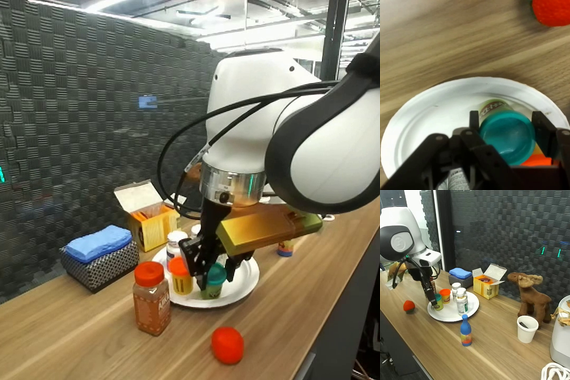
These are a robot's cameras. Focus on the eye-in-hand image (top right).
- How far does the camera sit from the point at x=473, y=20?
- 170 mm
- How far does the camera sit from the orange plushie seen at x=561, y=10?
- 134 mm
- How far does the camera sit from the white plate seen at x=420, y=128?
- 215 mm
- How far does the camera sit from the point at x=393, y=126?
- 196 mm
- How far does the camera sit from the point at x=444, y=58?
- 184 mm
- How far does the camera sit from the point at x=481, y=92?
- 182 mm
